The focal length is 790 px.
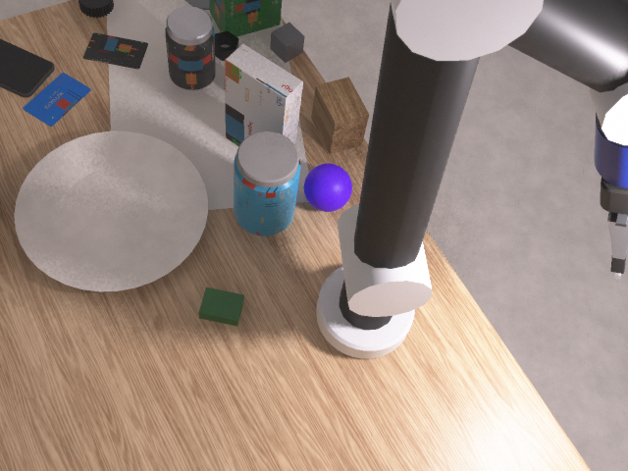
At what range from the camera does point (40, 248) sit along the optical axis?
1.032 m

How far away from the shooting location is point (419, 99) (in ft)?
1.969

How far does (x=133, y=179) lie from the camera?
1.108 meters

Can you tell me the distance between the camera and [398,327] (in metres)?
1.002

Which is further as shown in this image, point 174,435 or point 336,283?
point 336,283

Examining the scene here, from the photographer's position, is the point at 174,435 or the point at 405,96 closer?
the point at 405,96

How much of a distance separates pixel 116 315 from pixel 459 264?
103.0 cm

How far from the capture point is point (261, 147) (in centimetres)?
99.4

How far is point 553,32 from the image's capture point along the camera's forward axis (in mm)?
560

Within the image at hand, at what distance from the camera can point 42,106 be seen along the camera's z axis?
3.802 feet

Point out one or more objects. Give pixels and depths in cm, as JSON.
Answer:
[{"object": "block", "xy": [340, 115], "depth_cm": 110.9}, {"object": "nut", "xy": [226, 40], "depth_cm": 124.1}]

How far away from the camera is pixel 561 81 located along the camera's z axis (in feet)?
7.111

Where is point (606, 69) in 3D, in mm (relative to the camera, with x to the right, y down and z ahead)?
(229, -130, 614)

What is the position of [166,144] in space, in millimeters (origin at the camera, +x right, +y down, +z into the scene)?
(-207, -128, 1124)

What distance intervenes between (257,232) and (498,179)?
1071 millimetres

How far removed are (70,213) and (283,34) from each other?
1.381 ft

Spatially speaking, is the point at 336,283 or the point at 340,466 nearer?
the point at 340,466

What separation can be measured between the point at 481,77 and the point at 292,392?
4.616 feet
